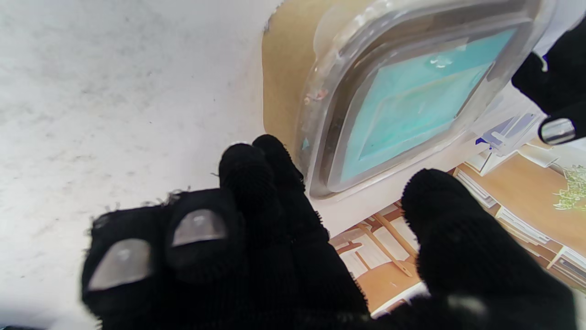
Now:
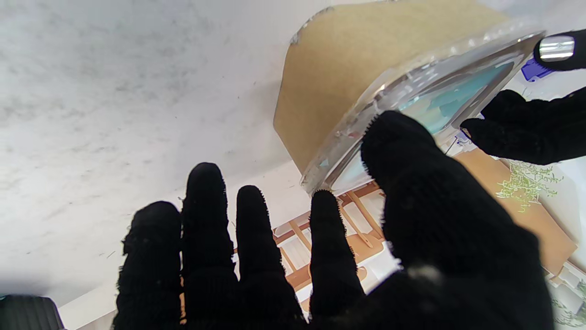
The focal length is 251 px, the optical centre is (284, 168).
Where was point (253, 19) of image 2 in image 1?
[211, 12]
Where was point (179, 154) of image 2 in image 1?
[163, 165]
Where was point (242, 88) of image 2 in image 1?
[216, 89]
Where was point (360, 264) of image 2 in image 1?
[398, 296]
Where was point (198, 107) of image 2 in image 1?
[172, 111]
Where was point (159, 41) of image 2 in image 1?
[115, 39]
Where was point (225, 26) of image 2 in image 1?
[182, 22]
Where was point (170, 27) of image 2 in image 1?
[124, 24]
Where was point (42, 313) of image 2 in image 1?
out of view
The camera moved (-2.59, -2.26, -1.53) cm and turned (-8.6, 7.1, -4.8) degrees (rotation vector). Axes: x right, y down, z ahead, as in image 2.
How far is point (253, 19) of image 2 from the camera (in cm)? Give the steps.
In image 1: (211, 12)
Lens distortion: small
Without the rotation = (211, 12) rotated by (8.6, -7.1, 4.8) degrees = (182, -64)
Disparity in y = -64 - 19 = -83 px
Pixels from centre = -64 - 168 = -232 px
Depth = (focal length * move down - pixels from centre * move ahead) / disparity = (251 * (-2.26) - (-232) * (-1.53)) / (-83) = (-567.26 - 354.96) / (-83) = -922.22 / (-83) = 11.1 cm
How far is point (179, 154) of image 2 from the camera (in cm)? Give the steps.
In image 1: (163, 165)
Lens distortion: small
Without the rotation = (163, 165) rotated by (8.6, -7.1, 4.8) degrees = (122, 113)
Disparity in x = 122 - 179 = -57 px
Pixels from centre = 122 - 284 = -162 px
Depth = (focal length * move right - pixels from centre * move ahead) / disparity = (251 * (-2.59) - (-162) * (-1.53)) / (-57) = (-650.09 - 247.86) / (-57) = -897.95 / (-57) = 15.8 cm
